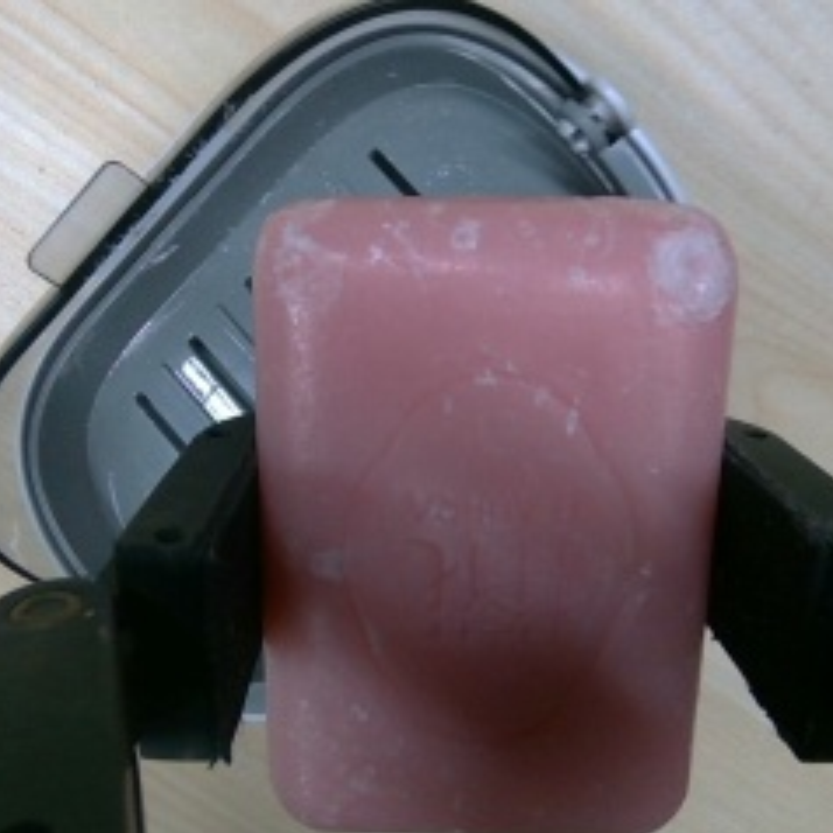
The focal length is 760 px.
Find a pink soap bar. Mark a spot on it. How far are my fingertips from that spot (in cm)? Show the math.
Where the fingertips would meet: at (471, 463), depth ≈ 11.2 cm
Pink soap bar: at (498, 334), depth ≈ 7.6 cm
Ahead = object depth − fingertip depth = 7.6 − 11.2 = -3.6 cm
Right of the fingertips ≈ 0.0 cm
Down from the fingertips ≈ -1.5 cm
Distance = √(ahead² + right² + down²) = √((-3.6)² + 0.0² + (-1.5)²) = 3.9 cm
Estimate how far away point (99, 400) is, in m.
0.149
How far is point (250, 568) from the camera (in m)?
0.083
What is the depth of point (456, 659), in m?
0.082
